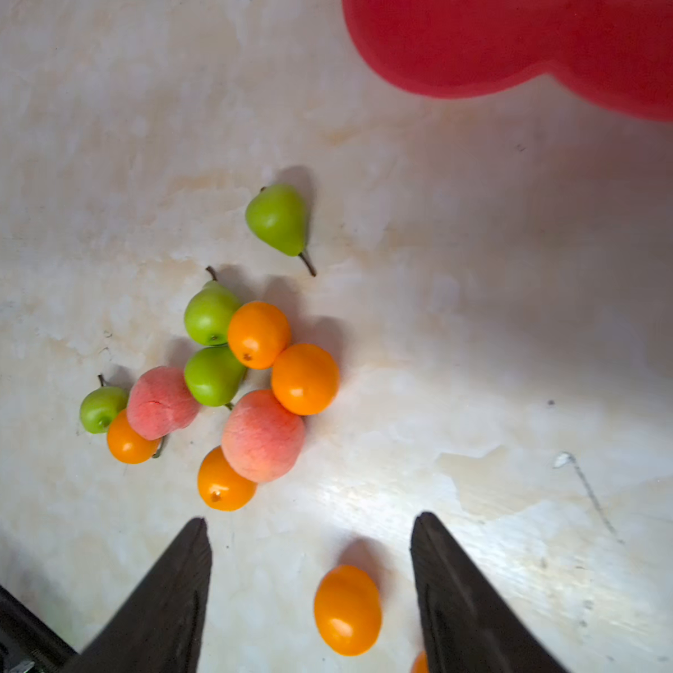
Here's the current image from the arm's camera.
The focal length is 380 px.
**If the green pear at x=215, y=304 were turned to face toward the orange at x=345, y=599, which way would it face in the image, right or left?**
right

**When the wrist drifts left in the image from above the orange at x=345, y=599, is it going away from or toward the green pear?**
toward

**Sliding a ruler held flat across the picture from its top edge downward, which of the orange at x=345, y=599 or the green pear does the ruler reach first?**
the green pear

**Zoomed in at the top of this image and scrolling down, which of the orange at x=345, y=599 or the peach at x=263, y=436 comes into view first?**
the peach

